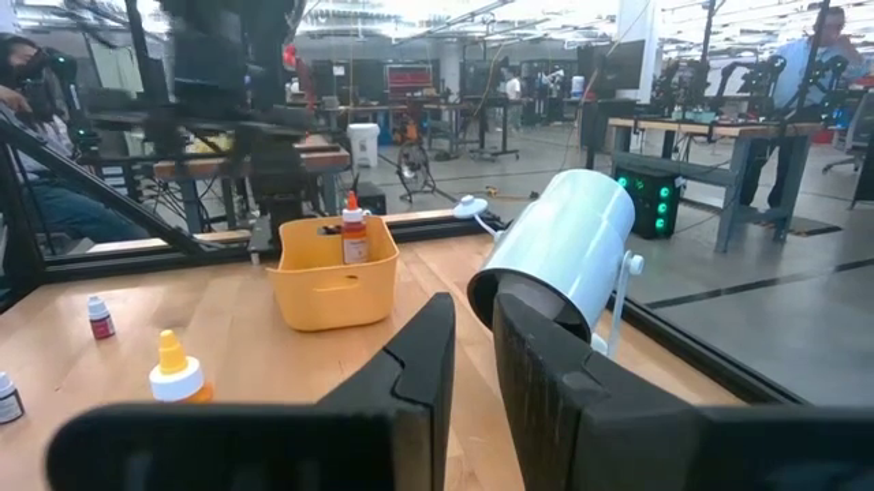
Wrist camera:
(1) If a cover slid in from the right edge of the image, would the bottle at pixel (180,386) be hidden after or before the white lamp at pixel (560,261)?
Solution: After.
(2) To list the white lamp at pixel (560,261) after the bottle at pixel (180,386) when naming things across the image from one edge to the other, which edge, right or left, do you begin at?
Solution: Left.
